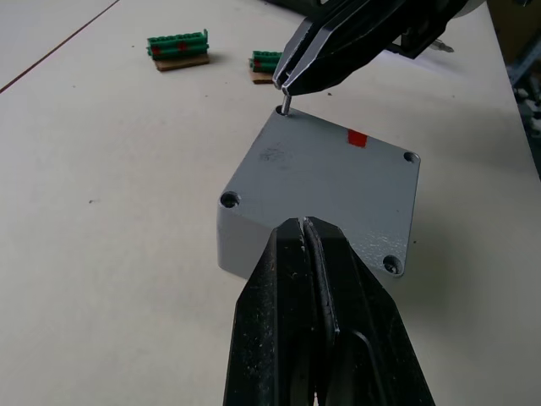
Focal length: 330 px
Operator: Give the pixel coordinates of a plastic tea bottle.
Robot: not in this picture
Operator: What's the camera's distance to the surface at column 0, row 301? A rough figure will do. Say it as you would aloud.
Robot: one hundred fifty-two millimetres
